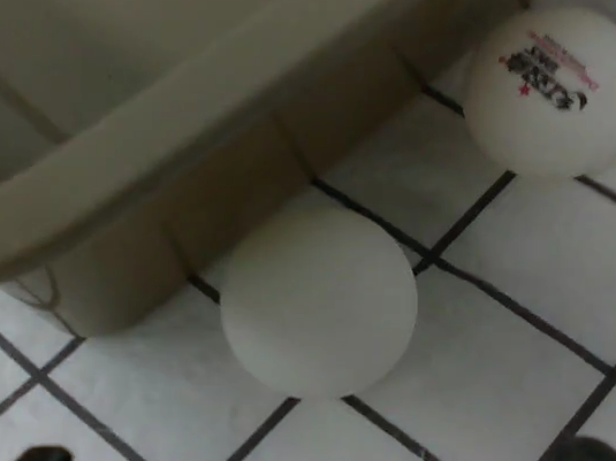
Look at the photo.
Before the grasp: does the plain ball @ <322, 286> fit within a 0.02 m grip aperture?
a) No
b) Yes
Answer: a
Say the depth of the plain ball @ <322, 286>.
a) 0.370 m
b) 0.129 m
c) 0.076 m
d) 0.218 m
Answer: d
